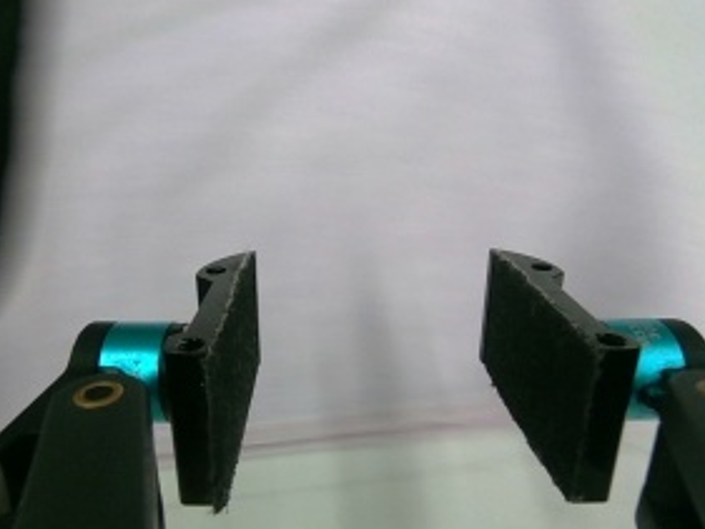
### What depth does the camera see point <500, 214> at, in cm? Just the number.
19.9

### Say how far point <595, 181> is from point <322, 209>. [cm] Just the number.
9.9

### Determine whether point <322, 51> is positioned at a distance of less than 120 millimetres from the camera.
No.

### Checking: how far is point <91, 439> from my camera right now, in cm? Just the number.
6.0

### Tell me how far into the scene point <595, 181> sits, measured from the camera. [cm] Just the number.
20.4

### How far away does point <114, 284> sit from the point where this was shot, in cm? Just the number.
19.1

